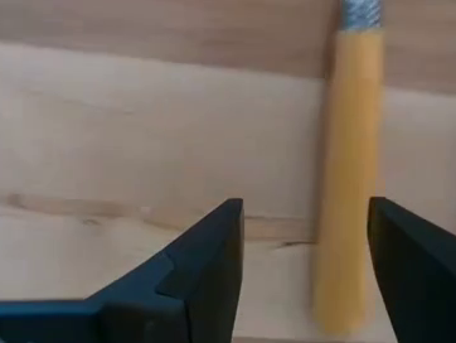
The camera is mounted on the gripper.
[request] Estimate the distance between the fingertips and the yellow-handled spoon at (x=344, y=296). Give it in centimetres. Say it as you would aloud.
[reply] four centimetres
